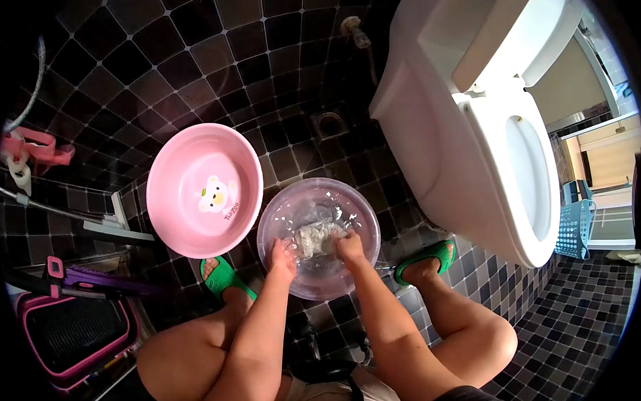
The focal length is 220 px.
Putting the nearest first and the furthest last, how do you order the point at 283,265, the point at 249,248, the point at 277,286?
1. the point at 277,286
2. the point at 283,265
3. the point at 249,248

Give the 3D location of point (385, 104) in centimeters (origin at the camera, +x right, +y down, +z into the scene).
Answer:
(18.9, -28.2, 56.9)

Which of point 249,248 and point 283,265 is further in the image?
point 249,248

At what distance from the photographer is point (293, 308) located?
60.8 cm

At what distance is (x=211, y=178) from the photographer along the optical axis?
593 millimetres

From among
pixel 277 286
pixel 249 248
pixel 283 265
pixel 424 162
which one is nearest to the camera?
pixel 277 286

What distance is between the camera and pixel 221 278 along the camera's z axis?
0.54 m

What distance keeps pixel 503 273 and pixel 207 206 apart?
1.28 metres

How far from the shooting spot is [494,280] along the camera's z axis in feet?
2.71

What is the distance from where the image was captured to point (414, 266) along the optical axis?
0.61 meters

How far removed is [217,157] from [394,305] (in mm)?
611

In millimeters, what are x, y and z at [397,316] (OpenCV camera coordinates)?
(131, 198, 311)

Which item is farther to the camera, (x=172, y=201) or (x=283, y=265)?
(x=172, y=201)

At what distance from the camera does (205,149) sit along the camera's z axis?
579mm

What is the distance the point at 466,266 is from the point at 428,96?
682 millimetres

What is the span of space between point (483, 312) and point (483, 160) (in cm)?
29.0

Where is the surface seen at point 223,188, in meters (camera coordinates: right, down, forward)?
(-0.295, -0.037, 0.609)

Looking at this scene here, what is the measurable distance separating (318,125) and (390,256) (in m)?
0.49

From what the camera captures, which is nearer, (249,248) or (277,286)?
(277,286)

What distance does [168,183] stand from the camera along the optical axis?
20.99 inches

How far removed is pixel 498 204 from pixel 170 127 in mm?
770

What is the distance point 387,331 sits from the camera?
0.991ft

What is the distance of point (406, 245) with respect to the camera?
66.3cm
